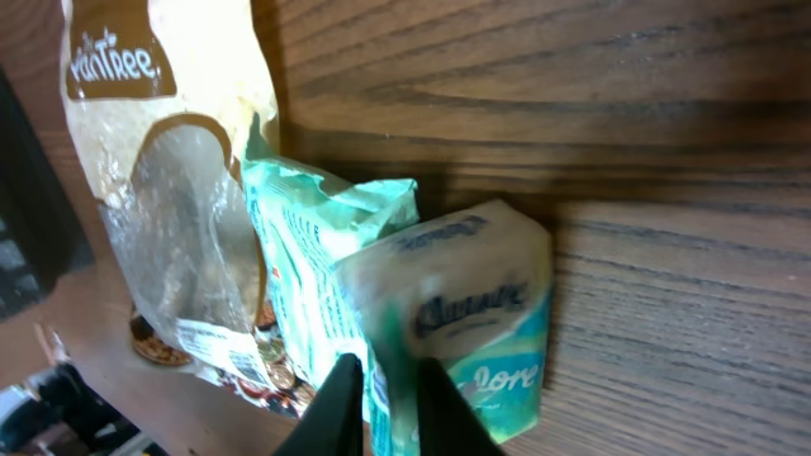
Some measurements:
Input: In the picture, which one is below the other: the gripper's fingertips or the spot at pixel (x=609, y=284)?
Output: the gripper's fingertips
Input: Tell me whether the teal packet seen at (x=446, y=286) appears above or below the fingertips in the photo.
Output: above
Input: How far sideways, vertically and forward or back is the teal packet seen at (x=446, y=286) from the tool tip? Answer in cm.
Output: right 1.0, up 2.0, forward 0.7
